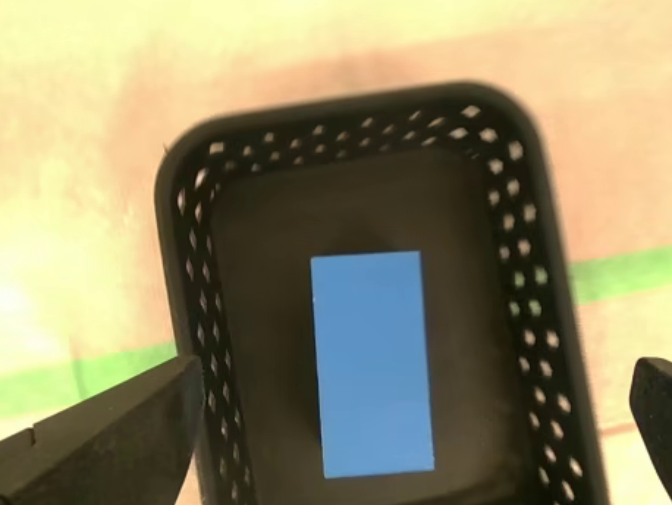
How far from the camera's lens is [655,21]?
0.868 feet

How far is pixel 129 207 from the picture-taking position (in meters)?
0.249

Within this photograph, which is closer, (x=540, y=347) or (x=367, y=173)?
(x=540, y=347)

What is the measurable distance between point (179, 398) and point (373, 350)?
4.74 inches

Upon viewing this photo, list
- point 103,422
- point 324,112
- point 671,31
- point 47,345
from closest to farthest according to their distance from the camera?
point 103,422 < point 324,112 < point 47,345 < point 671,31

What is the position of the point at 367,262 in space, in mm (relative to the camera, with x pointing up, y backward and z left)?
(-4, -212, -12)

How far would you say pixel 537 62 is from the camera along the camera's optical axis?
0.261m

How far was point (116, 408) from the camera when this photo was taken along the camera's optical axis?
0.265 ft

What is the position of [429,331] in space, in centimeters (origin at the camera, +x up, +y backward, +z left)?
(-3.4, -24.9, -4.1)

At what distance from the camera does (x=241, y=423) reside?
0.240 m

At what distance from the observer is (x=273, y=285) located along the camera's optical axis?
0.826 ft

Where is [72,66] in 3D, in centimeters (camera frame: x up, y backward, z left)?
(7.9, -25.6, 11.3)

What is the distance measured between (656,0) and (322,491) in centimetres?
26.9

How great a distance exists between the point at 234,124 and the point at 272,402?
0.117 m

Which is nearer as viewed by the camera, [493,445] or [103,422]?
[103,422]

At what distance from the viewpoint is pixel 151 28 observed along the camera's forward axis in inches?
10.17

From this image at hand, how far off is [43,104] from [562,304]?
0.227 m

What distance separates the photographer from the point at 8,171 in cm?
25.1

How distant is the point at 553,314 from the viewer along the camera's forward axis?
202 millimetres

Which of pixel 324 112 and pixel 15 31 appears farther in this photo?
pixel 15 31

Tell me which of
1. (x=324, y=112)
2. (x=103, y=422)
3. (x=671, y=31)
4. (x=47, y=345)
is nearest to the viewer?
(x=103, y=422)

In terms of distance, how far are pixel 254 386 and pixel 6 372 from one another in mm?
102

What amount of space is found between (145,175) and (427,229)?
0.123 metres
